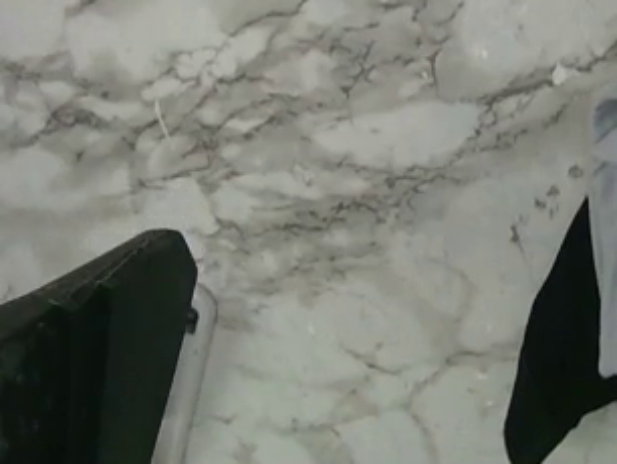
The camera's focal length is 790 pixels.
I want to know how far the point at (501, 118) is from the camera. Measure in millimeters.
299 millimeters.
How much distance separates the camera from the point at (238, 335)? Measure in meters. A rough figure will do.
0.39 meters.
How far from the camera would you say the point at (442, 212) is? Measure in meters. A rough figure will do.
0.32 meters.
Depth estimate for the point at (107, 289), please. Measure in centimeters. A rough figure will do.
12 centimeters.
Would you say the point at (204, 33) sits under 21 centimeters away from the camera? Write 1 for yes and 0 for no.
0
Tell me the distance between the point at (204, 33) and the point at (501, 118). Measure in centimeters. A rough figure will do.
15 centimeters.
